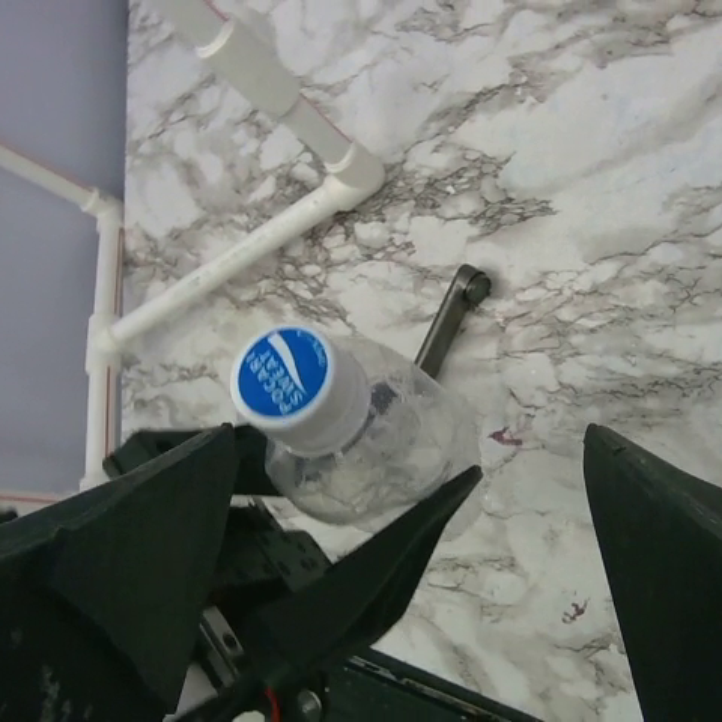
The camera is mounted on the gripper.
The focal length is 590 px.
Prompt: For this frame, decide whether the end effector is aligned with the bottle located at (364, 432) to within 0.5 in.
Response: no

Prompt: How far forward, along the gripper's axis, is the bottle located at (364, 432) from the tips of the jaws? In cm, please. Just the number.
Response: 1.6

